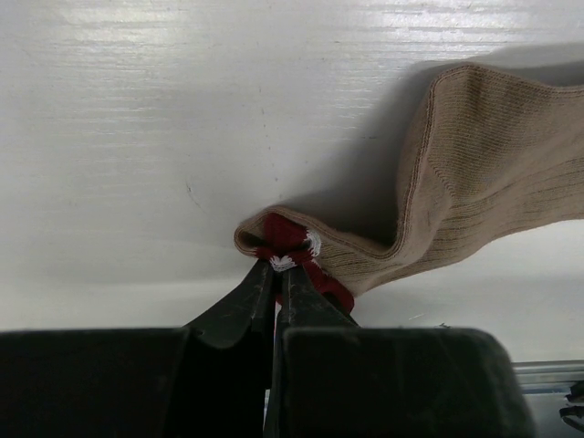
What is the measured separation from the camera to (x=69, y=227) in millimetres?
138

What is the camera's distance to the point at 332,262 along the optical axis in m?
0.148

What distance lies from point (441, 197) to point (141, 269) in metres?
0.129

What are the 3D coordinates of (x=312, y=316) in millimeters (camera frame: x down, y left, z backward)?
(22, -4, -84)

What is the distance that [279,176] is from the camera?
0.410 ft

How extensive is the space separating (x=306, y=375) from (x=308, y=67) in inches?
3.37

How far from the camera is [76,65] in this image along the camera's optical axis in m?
0.092

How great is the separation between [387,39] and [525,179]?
0.077 metres

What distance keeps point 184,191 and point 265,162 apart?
0.032 metres

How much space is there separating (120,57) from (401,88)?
3.02 inches

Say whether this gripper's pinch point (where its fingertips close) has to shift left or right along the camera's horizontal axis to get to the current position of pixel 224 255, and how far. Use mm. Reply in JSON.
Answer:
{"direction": "left", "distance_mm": 25}

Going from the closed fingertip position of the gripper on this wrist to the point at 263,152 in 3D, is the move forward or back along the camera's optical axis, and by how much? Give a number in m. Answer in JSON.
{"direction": "back", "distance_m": 0.033}

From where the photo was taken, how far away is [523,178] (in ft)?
0.420

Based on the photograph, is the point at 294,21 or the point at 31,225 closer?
the point at 294,21

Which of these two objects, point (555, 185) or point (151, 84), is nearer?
point (151, 84)

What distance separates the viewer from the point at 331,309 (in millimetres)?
89

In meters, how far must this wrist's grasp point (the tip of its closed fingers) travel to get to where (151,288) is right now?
0.070

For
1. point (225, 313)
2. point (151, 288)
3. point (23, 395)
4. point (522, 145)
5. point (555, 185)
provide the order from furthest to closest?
point (151, 288), point (555, 185), point (522, 145), point (225, 313), point (23, 395)

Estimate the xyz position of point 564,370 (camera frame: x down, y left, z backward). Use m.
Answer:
(0.127, -0.235, -0.308)

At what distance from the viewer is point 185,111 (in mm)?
104

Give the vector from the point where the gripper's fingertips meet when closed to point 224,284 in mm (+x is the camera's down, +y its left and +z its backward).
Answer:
(13, 28, -25)

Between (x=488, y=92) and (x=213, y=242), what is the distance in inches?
4.40

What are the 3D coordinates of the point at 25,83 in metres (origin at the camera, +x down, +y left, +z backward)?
(-0.038, 0.073, -0.095)

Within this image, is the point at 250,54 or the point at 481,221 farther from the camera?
the point at 481,221

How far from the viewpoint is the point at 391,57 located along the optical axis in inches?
3.76

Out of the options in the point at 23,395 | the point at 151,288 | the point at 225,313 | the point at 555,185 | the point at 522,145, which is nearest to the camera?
the point at 23,395

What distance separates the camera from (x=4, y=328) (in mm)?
194
